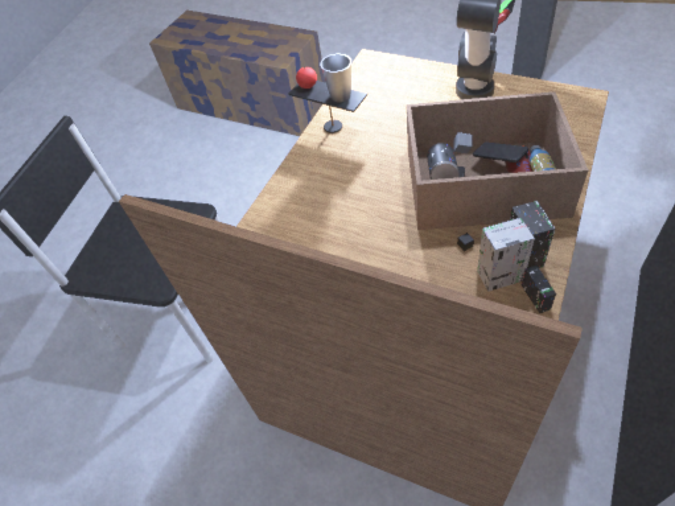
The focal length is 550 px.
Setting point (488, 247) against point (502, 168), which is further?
point (502, 168)

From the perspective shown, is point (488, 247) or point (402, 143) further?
point (402, 143)

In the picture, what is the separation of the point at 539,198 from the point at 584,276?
106.1 cm

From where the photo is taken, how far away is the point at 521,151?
54.78 inches

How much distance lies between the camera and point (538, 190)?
1.28 metres

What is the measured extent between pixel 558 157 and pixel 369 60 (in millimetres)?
794

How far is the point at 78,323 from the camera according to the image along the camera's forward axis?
7.809ft

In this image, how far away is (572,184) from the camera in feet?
4.13

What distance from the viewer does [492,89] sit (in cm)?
165.1

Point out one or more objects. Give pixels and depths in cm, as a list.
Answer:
- cup (337, 79): 147.4 cm
- can (441, 161): 132.9 cm
- box (503, 254): 115.2 cm
- phone (501, 152): 141.9 cm

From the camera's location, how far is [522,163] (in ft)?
4.55

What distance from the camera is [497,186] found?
1266mm

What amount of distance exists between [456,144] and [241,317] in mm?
692

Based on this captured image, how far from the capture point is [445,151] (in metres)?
1.37

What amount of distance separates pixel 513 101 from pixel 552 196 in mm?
301

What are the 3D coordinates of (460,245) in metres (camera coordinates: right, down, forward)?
(0.308, -0.022, 1.336)

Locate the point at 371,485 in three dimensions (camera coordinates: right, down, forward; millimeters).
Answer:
(119, 762, 1833)

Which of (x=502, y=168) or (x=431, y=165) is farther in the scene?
(x=502, y=168)
